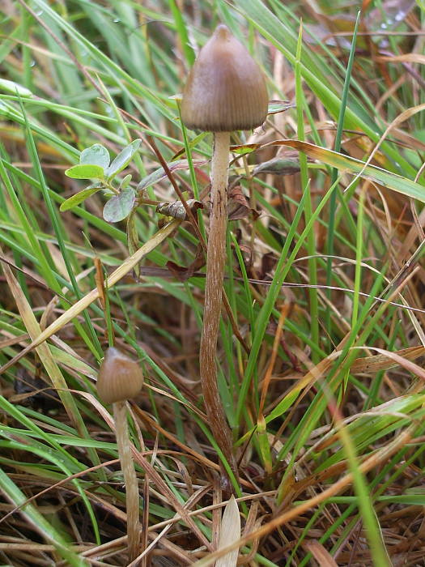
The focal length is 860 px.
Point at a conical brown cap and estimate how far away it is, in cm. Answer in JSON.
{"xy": [224, 87], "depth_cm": 14.1}
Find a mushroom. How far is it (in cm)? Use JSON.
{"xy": [220, 112], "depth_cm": 14.2}
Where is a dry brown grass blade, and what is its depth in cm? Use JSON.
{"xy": [315, 499], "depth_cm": 14.0}
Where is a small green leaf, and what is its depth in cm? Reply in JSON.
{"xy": [78, 198], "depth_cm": 16.7}
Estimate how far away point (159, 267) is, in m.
0.202
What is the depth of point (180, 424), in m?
0.199
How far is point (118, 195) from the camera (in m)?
0.169
